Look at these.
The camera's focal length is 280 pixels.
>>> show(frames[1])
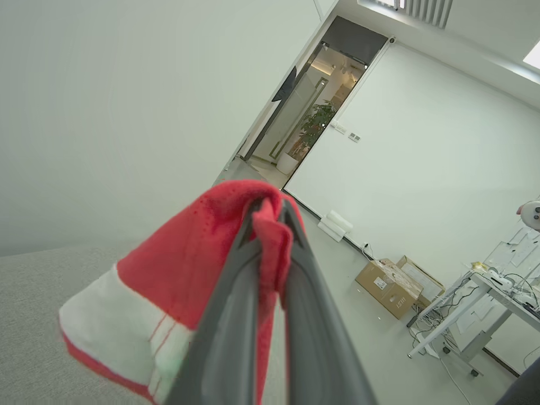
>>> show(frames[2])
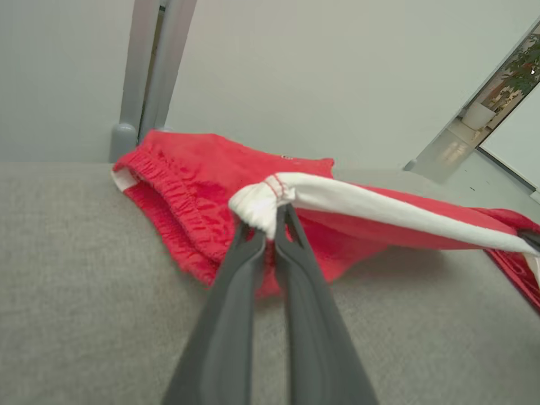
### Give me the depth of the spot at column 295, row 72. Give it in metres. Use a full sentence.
The scene depth at the spot at column 295, row 72 is 0.55 m.

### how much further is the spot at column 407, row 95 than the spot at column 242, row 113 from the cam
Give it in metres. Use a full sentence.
Along the optical axis, the spot at column 407, row 95 lies beyond the spot at column 242, row 113 by 0.21 m.

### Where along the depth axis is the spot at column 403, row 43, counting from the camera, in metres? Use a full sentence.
Measured from the camera, the spot at column 403, row 43 is 0.62 m away.

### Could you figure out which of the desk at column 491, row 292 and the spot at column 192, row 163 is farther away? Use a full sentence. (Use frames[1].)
Out of the desk at column 491, row 292 and the spot at column 192, row 163, the one further from the camera is the desk at column 491, row 292.

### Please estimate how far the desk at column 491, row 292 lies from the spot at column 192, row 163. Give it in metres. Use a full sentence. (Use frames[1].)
The segment joining the desk at column 491, row 292 and the spot at column 192, row 163 has a length of 1.91 m.

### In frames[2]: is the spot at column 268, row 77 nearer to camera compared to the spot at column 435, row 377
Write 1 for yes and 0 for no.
0

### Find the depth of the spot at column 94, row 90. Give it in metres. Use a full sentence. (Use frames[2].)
The distance from the camera to the spot at column 94, row 90 is 0.40 m.

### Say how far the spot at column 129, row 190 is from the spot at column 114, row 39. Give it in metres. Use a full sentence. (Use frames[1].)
Measured in 3D, the distance from the spot at column 129, row 190 to the spot at column 114, row 39 is 0.48 m.

